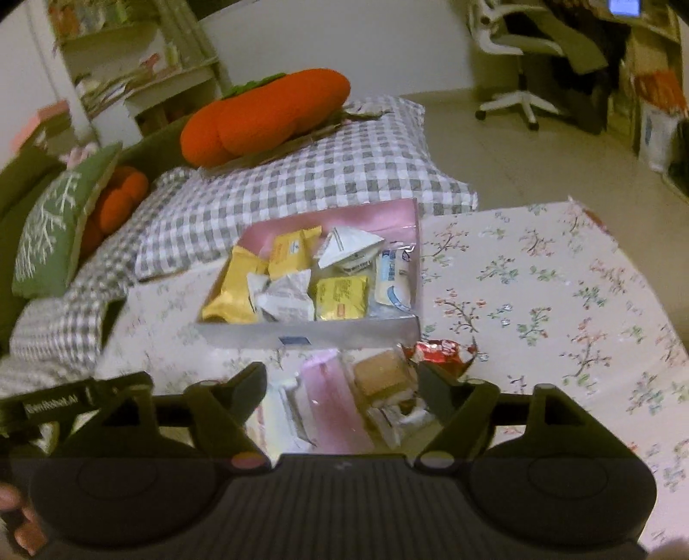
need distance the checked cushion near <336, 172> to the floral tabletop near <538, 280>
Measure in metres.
approximately 0.316 m
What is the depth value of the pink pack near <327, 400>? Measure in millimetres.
approximately 253 mm
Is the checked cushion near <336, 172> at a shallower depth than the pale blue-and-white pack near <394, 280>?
no
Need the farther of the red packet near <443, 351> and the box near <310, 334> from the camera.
the box
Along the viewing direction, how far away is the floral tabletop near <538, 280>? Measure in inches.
approximately 12.0 in
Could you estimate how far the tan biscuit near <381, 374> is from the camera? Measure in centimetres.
approximately 26.4 cm
